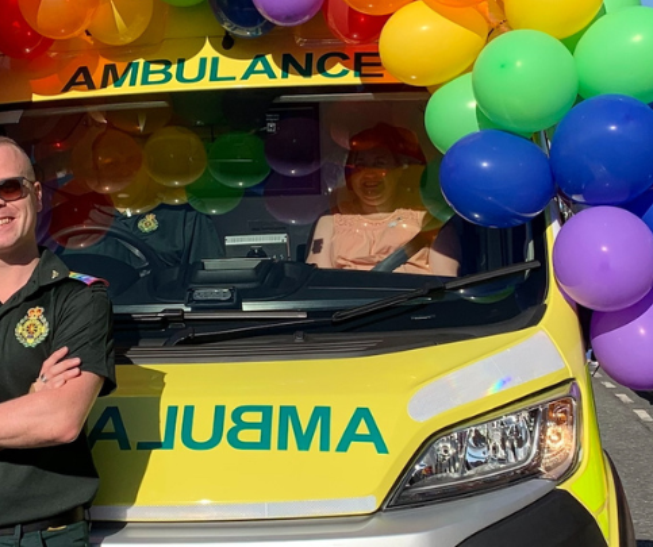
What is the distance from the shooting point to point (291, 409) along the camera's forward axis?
3081 mm

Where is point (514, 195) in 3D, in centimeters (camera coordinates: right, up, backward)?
(51, 21, -371)

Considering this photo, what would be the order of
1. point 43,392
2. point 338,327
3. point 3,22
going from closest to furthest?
point 43,392
point 338,327
point 3,22

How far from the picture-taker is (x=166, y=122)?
4.29 metres

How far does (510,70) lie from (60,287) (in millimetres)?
1479

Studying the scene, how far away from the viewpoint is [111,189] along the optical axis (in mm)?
4254

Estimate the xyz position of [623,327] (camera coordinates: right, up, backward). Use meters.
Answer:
(0.84, -0.15, -3.91)

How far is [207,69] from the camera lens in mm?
4296

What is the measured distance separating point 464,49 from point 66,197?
1.31m

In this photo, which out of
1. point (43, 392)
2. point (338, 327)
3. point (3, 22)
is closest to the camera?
point (43, 392)

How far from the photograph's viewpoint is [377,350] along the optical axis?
11.1ft

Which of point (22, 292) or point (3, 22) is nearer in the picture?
point (22, 292)

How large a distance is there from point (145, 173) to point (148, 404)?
128 centimetres

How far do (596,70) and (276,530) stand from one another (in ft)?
5.86

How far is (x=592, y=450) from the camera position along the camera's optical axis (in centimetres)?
326

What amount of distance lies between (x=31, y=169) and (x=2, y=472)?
0.71 m

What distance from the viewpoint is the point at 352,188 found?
13.7 ft

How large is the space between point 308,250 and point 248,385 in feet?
2.90

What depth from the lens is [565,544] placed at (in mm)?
2964

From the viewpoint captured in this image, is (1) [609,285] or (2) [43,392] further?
(1) [609,285]

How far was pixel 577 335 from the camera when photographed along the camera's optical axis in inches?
144

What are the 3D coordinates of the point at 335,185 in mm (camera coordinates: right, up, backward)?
(28, 270, -4188)

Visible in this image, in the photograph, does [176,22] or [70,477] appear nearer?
[70,477]
